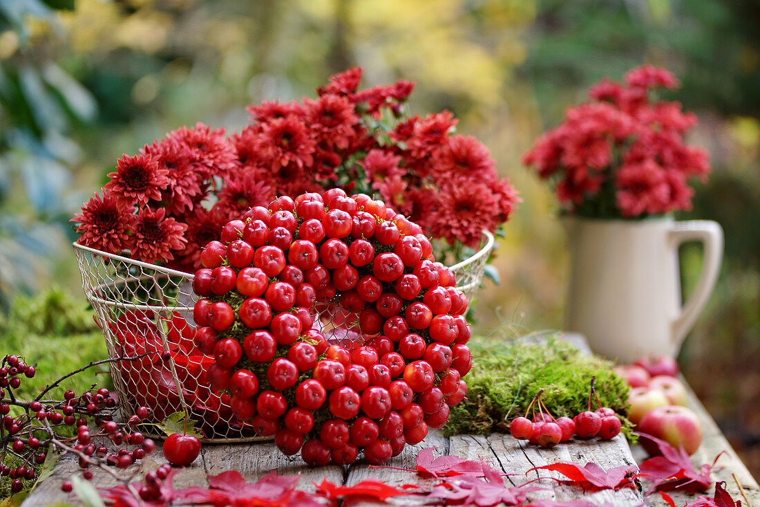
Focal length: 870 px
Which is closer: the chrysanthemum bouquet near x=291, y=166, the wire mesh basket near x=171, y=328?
The wire mesh basket
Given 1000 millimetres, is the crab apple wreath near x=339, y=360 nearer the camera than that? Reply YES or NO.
YES
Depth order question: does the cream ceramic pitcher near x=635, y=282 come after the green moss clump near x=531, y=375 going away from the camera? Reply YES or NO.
YES
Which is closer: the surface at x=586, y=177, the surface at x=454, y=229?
The surface at x=454, y=229
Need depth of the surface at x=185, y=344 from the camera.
650 millimetres
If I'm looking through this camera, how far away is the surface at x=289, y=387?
596 millimetres
